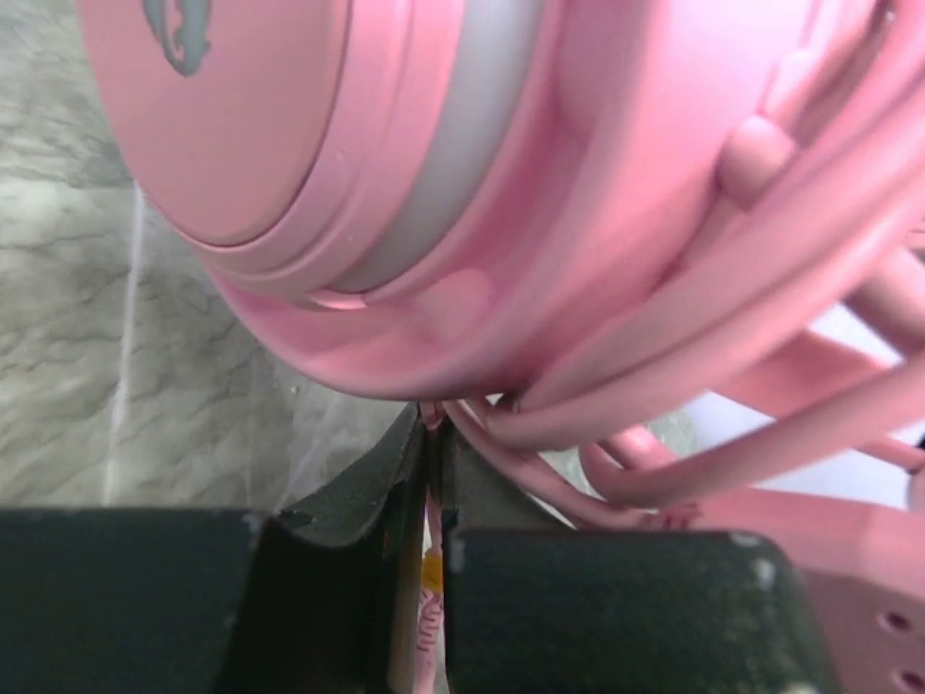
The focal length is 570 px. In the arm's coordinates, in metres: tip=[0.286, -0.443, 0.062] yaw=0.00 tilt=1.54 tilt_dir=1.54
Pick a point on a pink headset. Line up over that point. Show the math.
Pink headset: at (588, 210)
Where the gripper would land: (327, 462)
Offset right in the image ≈ -0.057 m, after correcting for the viewing angle (in raw pixels, the point is right of the landing spot)
Offset up in the image ≈ -0.026 m, after correcting for the viewing angle (in raw pixels, the point is above the landing spot)
Image right, in the arm's axes = (cos(yaw), sin(yaw)) = (cos(0.00), sin(0.00)) = (1.000, 0.000)
Image up, in the arm's axes = (-sin(yaw), cos(yaw)) = (0.000, 1.000)
Move = offset right · image right + offset up · image up = -0.057 · (1.000, 0.000) + (-0.026) · (0.000, 1.000) = (-0.057, -0.026) m
Goal = tip + move = (0.286, -0.443) + (-0.057, -0.026) = (0.229, -0.469) m
Distance to move = √((-0.057)² + (-0.026)²) = 0.063 m
Already lined up (within 0.02 m)? 0.063 ≥ 0.02, so no
